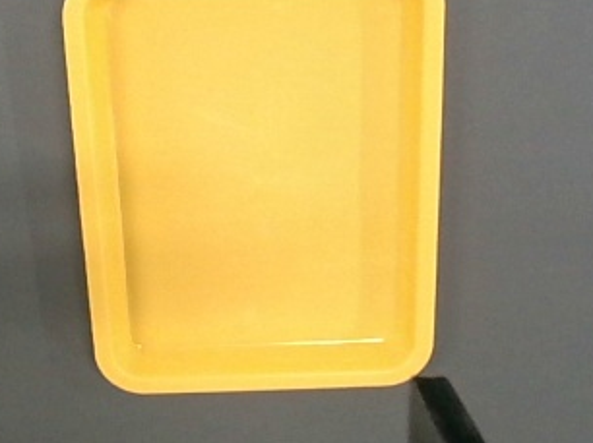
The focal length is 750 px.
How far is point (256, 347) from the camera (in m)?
0.615
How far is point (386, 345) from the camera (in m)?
0.607
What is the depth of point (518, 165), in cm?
57.4
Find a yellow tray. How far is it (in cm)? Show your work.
Pixel: (254, 97)
Edges: (79, 180), (439, 168)
Span in the image = sqrt((439 - 79)**2 + (180 - 168)**2) = 360 px
Actual span ~ 26.5 cm
Distance = focal length * actual span / span in the image = 750 * 26.5 / 360 = 55.2 cm
